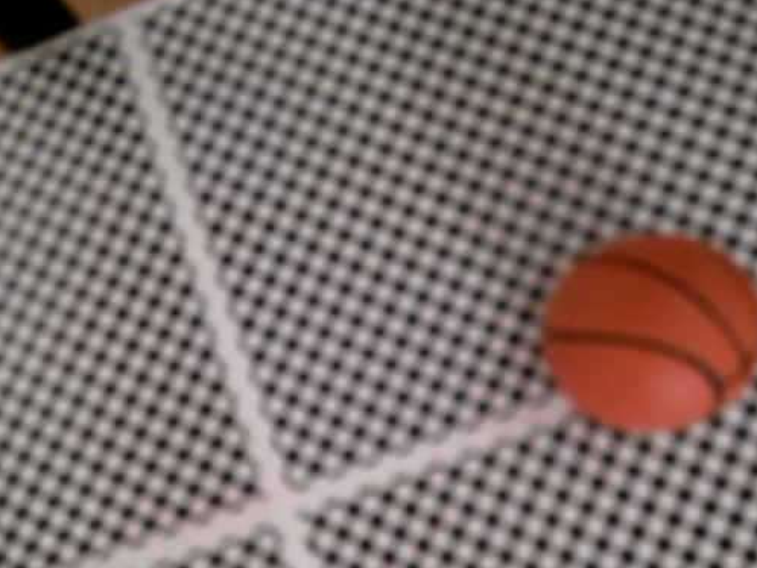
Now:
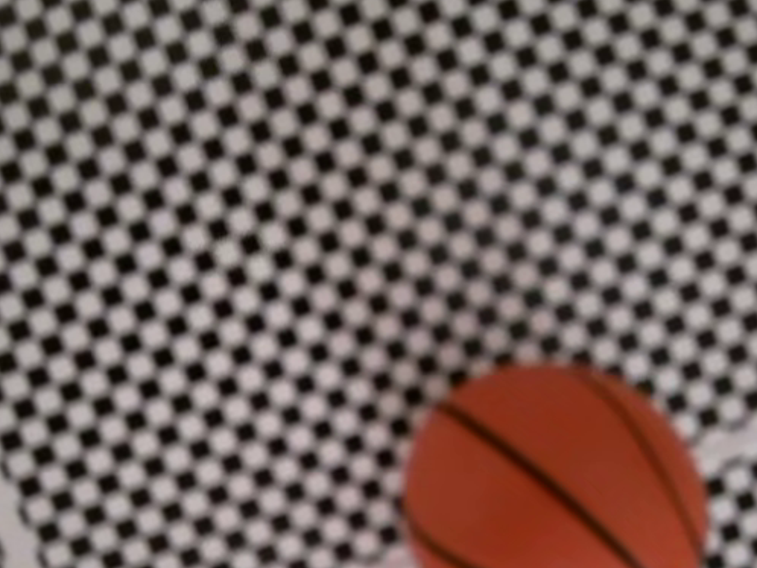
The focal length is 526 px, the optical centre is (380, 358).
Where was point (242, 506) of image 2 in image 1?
[409, 373]
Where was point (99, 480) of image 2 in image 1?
[307, 353]
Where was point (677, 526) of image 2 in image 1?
[745, 308]
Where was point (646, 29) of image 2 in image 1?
[698, 46]
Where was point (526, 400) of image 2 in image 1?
[637, 242]
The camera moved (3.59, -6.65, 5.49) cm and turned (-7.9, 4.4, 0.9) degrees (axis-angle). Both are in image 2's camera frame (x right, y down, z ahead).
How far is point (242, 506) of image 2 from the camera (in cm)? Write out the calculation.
Same point in image 1: (409, 373)
Lens distortion: small
With the camera's turn undone = (409, 373) rotated by (7.9, -4.4, -0.9) degrees = (368, 300)
Disparity in y = 300 - 506 = -206 px
Pixels from centre = 300 - 358 = -58 px
Depth = (focal length * move down - pixels from centre * move ahead) / disparity = (526 * (-6.65) - (-58) * 5.49) / (-206) = (-3497.9 - (-318.42)) / (-206) = -3179.48 / (-206) = 15.4 cm
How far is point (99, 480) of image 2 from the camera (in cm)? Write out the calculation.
Same point in image 1: (307, 353)
Lens distortion: small
With the camera's turn undone = (307, 353) rotated by (7.9, -4.4, -0.9) degrees = (264, 281)
Disparity in y = 281 - 480 = -199 px
Pixels from centre = 281 - 358 = -77 px
Depth = (focal length * move down - pixels from centre * move ahead) / disparity = (526 * (-6.65) - (-77) * 5.49) / (-199) = (-3497.9 - (-422.73)) / (-199) = -3075.17 / (-199) = 15.5 cm
